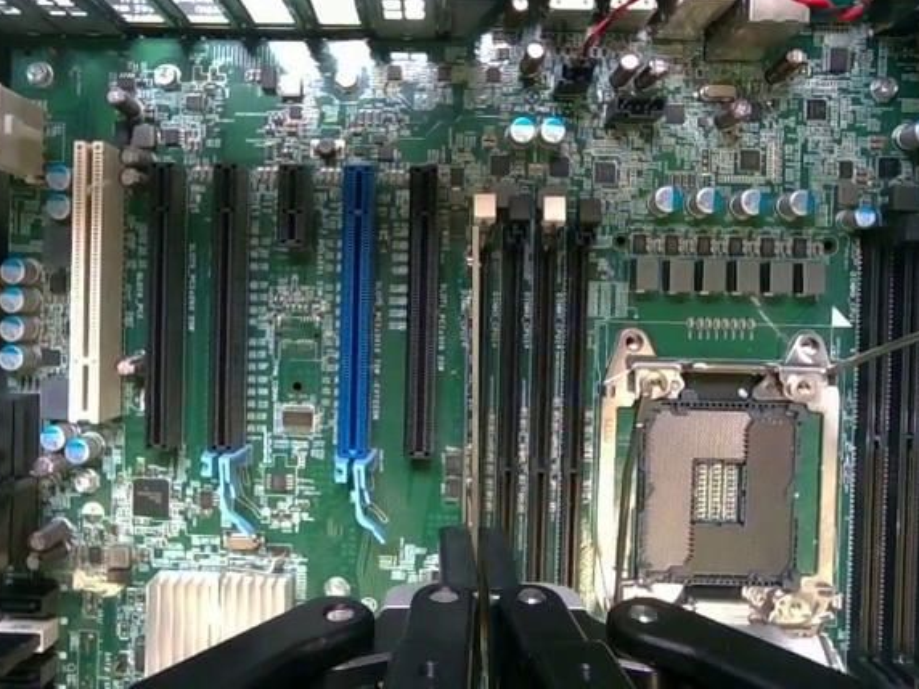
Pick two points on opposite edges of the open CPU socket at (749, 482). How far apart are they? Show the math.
Physical size ≈ 7.7 cm
Opposite edges: (596, 480), (835, 484)
Size in the image = √((835 − 596)² + (484 − 480)²) = 239 px
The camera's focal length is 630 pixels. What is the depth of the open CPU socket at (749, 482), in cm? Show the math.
Depth = focal length × physical size ÷ size in the image = 630 × 7.7 ÷ 239 = 20.3 cm
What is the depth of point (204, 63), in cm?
20.4
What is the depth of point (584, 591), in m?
0.201
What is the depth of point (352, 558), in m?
0.204
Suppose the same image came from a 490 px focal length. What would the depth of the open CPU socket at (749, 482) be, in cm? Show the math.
Depth = focal length × physical size ÷ size in the image = 490 × 7.7 ÷ 239 = 15.8 cm
